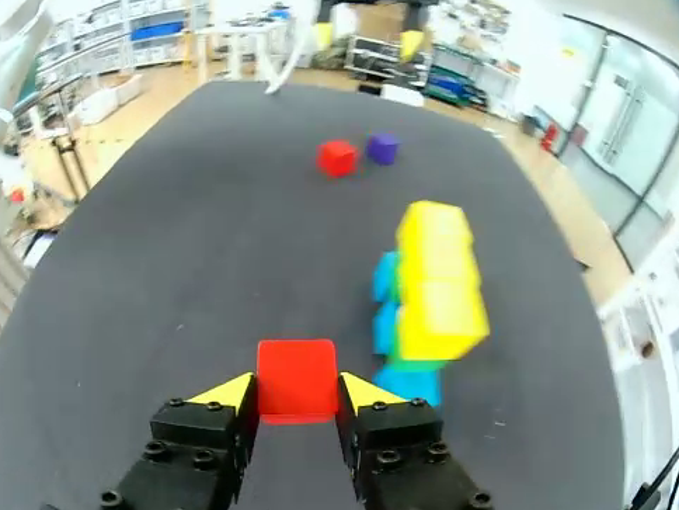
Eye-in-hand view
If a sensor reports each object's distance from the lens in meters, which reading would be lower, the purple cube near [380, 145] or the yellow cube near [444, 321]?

The yellow cube

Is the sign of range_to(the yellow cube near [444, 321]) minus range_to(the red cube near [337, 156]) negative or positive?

Negative

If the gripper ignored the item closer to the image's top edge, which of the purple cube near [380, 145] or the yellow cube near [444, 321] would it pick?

The yellow cube

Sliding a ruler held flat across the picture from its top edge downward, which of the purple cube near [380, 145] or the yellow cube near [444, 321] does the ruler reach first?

The purple cube

